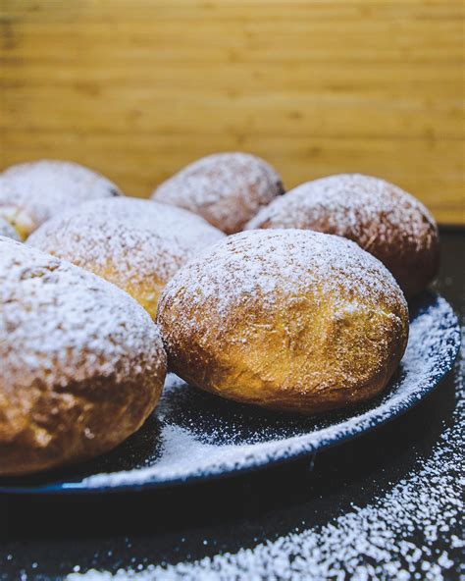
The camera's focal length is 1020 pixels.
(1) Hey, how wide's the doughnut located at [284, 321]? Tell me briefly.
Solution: About 8.5 centimetres, judging by the image.
